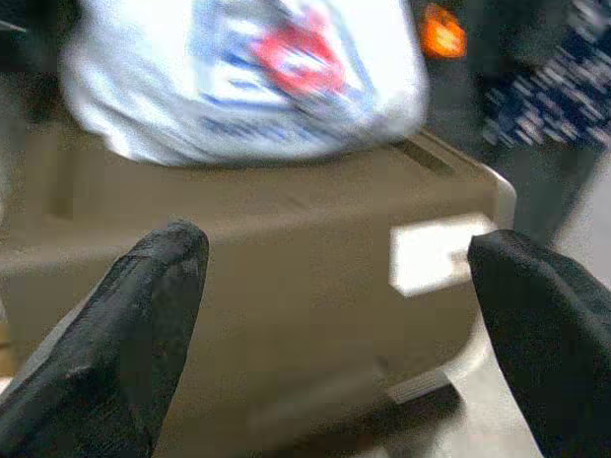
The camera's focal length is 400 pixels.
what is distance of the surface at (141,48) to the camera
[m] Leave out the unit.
0.308
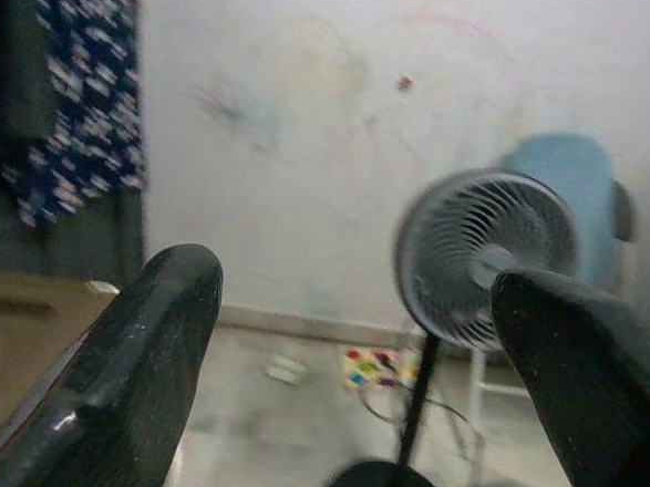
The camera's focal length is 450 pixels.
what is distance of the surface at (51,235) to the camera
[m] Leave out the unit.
0.998
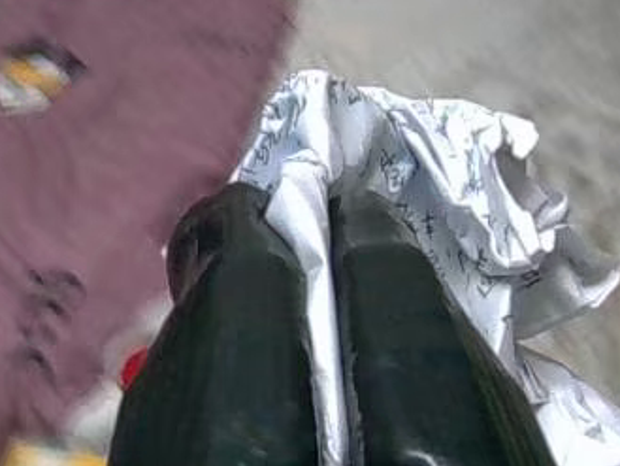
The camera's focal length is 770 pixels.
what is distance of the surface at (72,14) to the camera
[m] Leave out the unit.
0.919
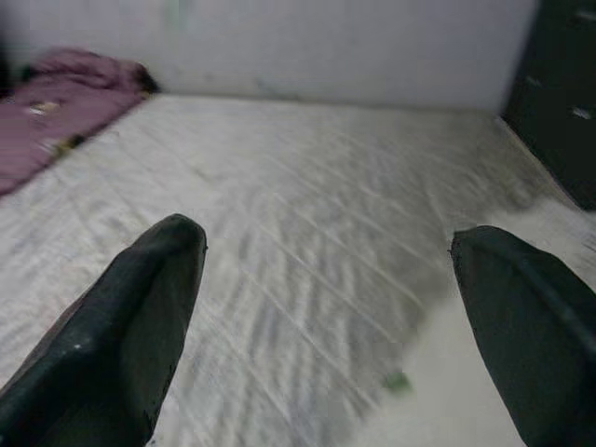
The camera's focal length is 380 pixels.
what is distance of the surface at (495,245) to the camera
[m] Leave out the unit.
0.085
